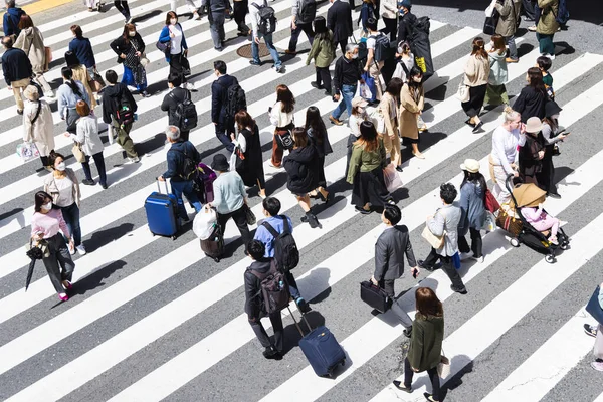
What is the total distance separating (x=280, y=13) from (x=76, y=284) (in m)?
10.5

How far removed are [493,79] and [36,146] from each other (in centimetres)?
809

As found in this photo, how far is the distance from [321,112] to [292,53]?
9.20 feet

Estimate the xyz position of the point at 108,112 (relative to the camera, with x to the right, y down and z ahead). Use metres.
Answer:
(-3.39, -1.56, 13.67)

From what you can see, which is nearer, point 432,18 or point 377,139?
point 377,139

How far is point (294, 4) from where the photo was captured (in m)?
16.9

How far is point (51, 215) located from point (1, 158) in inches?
191

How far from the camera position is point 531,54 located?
16594 mm

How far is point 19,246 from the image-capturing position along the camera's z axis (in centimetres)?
1227

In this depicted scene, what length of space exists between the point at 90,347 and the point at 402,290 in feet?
13.8

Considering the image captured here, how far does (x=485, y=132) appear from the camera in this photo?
1412 cm

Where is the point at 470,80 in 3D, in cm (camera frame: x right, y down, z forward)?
(297, -211, 1370)

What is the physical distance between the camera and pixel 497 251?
1123 cm

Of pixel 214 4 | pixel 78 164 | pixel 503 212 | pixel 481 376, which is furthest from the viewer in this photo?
pixel 214 4

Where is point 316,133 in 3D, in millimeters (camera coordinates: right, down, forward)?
(223, -1039, 11953)

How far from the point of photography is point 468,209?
34.1ft

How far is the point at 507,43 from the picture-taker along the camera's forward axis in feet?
53.5

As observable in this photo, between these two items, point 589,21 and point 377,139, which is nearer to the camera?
point 377,139

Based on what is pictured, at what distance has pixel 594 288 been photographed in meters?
10.4

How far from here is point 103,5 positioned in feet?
68.2

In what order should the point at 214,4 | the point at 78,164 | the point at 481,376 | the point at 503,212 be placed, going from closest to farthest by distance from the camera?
the point at 481,376
the point at 503,212
the point at 78,164
the point at 214,4

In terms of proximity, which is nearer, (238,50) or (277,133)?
(277,133)

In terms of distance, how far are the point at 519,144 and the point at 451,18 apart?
25.5 feet
